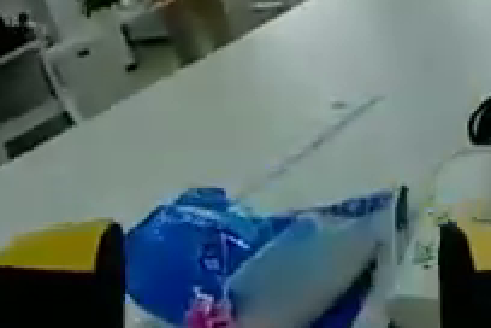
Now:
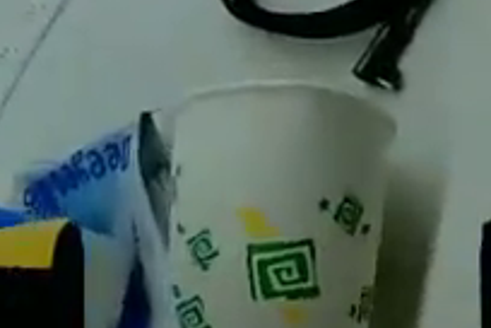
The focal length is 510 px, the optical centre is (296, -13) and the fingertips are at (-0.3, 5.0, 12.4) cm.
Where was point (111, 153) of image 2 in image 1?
[374, 203]
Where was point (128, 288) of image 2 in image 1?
[360, 274]
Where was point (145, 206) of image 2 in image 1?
[392, 234]
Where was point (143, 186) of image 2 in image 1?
[394, 224]
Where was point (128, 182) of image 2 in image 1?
[383, 218]
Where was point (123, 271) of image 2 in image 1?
[360, 265]
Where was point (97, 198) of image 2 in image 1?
[352, 224]
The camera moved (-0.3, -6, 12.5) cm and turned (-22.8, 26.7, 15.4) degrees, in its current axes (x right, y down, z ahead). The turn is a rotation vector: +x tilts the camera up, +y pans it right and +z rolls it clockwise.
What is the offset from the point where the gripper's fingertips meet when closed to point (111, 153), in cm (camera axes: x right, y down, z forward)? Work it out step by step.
Same point in image 1: (374, 203)
Lens distortion: noticeable, but triangulation still works here
With the camera's turn undone = (374, 203) rotated by (22.8, -26.7, -15.4) degrees = (159, -5)
Parallax in y = -5 − 153 = -158 px
Pixels from centre = -5 − (-13) = 8 px
Depth = (focal length × move down − pixels from centre × move ahead) ÷ parallax = (510 × (-6) − 8 × 12.5) ÷ (-158) = (-3060 − 100) ÷ (-158) = -3160 ÷ (-158) = 20.0 cm
Right of the camera ≈ -7.9 cm
Down from the camera ≈ 7.0 cm
From the fingertips = (right, down, depth) − fingertips = (-7.9, 7.0, 20.0) − (-0.3, 5.0, 12.4) = (-7.6, 2.0, 7.6) cm
Between the fingers? no
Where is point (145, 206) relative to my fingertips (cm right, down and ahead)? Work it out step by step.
Same point in image 1: (392, 234)
Lens distortion: noticeable, but triangulation still works here
With the camera's turn undone = (392, 234) rotated by (22.8, -26.7, -15.4) degrees = (183, 14)
Parallax in y = 14 − 206 = -192 px
Pixels from centre = 14 − (-13) = 27 px
Depth = (focal length × move down − pixels from centre × move ahead) ÷ parallax = (510 × (-6) − 27 × 12.5) ÷ (-192) = (-3060 − 337.5) ÷ (-192) = -3397.5 ÷ (-192) = 17.7 cm
Right of the camera ≈ -5.8 cm
Down from the camera ≈ 8.4 cm
From the fingertips = (right, down, depth) − fingertips = (-5.8, 8.4, 17.7) − (-0.3, 5.0, 12.4) = (-5.5, 3.4, 5.3) cm
Between the fingers? no
